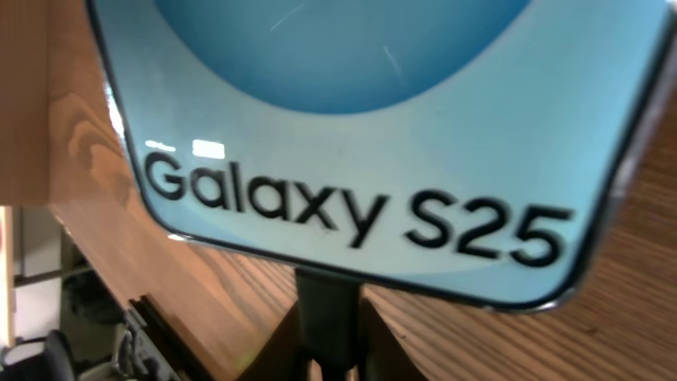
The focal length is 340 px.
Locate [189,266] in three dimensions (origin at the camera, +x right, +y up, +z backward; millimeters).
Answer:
(-144, -76, -338)

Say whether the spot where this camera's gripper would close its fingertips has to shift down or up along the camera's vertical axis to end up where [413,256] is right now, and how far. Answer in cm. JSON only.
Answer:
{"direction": "up", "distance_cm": 2.5}

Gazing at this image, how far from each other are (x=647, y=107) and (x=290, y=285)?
0.796 feet

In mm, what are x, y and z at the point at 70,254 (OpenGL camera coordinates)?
(-1601, -393, -2053)

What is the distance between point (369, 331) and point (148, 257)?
1.291 feet

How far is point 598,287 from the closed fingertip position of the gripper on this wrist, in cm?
11.8

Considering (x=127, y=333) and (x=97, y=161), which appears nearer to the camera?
(x=127, y=333)

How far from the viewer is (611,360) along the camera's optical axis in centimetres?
14.0

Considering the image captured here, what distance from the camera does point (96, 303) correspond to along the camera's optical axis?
2.01 m

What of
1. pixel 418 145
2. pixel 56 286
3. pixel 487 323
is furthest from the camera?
pixel 56 286

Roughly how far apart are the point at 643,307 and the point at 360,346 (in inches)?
5.12

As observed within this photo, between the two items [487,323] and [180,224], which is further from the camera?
[487,323]

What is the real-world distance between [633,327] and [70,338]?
277.3cm

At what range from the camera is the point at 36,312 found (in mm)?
2070

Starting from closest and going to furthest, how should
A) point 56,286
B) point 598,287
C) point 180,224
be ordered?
point 180,224 < point 598,287 < point 56,286

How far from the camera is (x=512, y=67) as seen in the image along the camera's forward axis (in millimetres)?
35

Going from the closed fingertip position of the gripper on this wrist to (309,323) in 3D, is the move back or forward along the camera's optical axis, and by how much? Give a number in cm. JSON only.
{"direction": "back", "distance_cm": 2.5}

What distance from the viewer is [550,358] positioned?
0.15 metres

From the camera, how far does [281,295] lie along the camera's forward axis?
260 millimetres

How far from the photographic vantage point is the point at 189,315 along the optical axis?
1.145 ft

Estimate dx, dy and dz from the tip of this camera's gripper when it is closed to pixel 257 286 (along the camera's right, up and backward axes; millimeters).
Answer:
(-62, -43, -182)

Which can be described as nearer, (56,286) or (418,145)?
(418,145)

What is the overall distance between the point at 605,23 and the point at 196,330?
1.265 ft

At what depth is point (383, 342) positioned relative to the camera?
0.07 m

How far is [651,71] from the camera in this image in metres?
0.03

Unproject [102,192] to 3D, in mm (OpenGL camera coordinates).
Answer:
(-318, -3, -464)

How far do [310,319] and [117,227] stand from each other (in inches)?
18.26
